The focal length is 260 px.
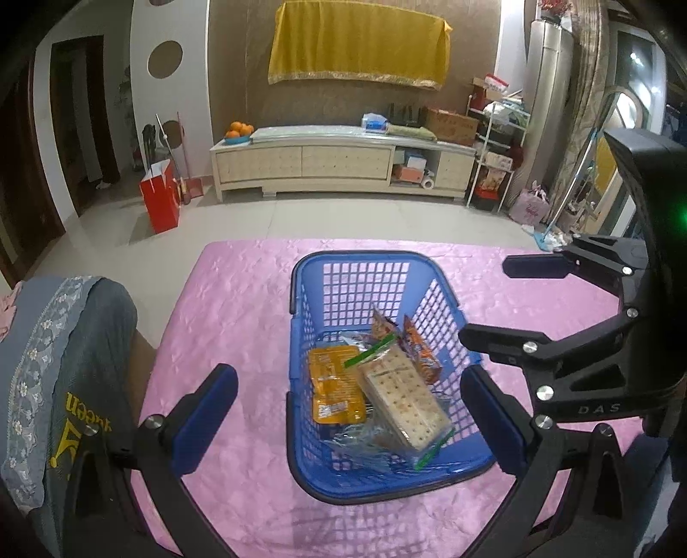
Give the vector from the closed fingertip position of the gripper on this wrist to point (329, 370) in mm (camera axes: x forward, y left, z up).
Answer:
(150, 20, -56)

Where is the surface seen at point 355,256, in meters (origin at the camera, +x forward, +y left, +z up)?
(0.306, -0.009, 0.037)

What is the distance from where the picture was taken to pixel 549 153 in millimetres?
1300

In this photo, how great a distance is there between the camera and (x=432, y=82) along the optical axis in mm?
1267

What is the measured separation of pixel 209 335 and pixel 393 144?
1441 mm

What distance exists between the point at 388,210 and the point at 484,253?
103.3cm

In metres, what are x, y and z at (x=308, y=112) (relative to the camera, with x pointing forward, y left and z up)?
(1.463, 0.261, 1.171)

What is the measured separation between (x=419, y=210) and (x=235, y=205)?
1139 mm

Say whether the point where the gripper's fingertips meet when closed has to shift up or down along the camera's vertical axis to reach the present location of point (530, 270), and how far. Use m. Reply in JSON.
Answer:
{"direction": "up", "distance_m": 0.047}

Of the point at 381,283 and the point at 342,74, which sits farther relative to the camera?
the point at 342,74

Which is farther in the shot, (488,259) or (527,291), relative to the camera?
(488,259)

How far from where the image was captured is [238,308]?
392 millimetres

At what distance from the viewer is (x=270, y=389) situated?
0.306 metres

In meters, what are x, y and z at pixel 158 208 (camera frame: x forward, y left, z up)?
(1.153, 1.066, 0.448)

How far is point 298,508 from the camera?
20.3 centimetres

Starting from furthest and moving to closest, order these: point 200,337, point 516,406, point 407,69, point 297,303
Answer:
point 407,69 → point 200,337 → point 297,303 → point 516,406

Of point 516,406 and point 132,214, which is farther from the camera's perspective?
point 132,214

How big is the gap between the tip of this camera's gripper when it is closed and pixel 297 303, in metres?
0.134

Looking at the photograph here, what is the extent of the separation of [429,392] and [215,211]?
5.183 ft

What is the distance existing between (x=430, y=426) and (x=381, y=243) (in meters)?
0.394

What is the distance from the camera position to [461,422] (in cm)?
21.8

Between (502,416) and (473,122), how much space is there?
1.829 m

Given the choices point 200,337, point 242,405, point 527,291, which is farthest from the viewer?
point 527,291

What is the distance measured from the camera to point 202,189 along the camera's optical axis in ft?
5.248

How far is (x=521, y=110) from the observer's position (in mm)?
1137

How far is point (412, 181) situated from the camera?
1.559 metres

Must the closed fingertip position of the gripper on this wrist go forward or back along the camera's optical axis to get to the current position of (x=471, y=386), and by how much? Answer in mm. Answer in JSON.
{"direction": "back", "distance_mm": 39}
